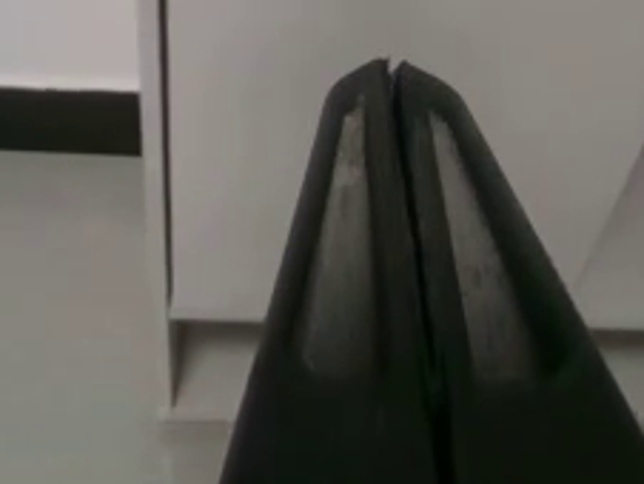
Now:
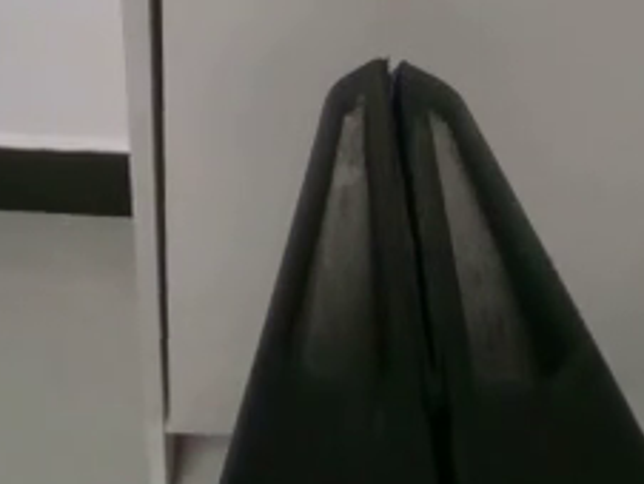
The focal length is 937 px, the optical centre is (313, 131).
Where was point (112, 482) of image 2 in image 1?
[121, 384]
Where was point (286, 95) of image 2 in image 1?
out of view
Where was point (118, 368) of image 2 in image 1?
[123, 286]
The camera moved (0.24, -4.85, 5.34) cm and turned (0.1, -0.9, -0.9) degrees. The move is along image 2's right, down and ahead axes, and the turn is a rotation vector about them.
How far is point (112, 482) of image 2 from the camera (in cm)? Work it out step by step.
In image 1: (121, 384)
Lens distortion: small
With the camera's turn undone = (121, 384) rotated by (-0.1, 0.9, 0.9) degrees = (132, 382)
Parallax in y = 382 - 482 = -100 px
Pixels from centre = 382 - 131 = 251 px
Depth = (focal length * move down - pixels from centre * move ahead) / parallax = (937 * (-4.85) - 251 * 5.34) / (-100) = (-4544.45 - 1340.34) / (-100) = -5884.79 / (-100) = 58.8 cm
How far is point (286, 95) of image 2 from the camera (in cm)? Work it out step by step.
In image 1: out of view, so can't triangulate
Estimated depth: about 29.4 cm
